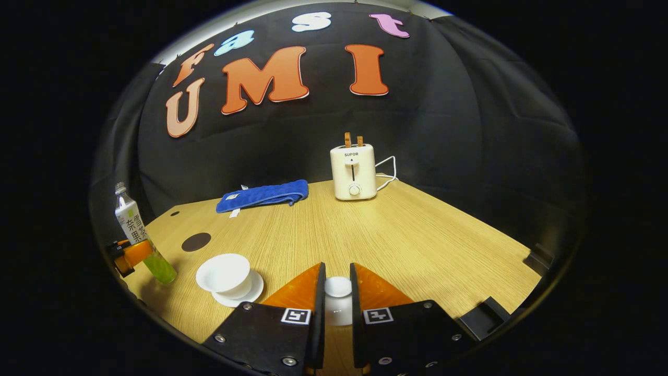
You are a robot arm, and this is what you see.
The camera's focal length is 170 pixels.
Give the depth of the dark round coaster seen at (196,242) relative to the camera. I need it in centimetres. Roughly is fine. I'd say 32 centimetres.
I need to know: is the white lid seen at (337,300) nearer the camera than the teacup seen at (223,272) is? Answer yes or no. yes
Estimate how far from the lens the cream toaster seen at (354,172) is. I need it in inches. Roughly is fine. Its depth is about 19 inches.
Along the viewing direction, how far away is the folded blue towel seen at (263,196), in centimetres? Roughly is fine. 58 centimetres.
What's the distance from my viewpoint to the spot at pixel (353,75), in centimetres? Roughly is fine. About 56 centimetres.
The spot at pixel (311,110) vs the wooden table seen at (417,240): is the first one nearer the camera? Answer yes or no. no
